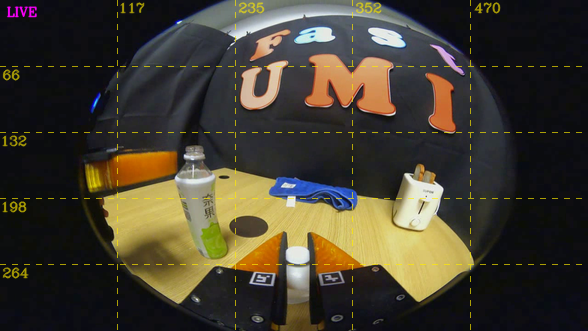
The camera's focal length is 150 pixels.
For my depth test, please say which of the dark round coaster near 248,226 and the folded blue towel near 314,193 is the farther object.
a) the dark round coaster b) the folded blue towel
b
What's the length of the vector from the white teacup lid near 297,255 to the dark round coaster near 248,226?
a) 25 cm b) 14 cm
a
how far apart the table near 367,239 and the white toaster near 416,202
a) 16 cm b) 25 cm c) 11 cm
a
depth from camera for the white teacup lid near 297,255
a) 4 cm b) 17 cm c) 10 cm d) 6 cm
c
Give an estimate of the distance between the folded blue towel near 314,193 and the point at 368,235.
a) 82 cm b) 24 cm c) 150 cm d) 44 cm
b
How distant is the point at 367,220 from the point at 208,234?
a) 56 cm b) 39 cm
b
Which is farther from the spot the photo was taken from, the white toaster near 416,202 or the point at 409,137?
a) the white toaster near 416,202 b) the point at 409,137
b
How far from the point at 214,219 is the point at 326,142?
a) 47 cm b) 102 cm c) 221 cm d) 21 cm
a
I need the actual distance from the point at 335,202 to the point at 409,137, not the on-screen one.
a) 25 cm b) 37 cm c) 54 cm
b
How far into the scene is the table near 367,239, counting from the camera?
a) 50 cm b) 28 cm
b
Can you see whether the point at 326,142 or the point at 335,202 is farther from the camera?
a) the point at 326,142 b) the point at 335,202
a
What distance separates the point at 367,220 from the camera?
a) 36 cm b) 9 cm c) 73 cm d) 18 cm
a
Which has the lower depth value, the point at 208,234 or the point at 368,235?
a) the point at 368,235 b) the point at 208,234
b
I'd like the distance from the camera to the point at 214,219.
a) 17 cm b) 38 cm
a
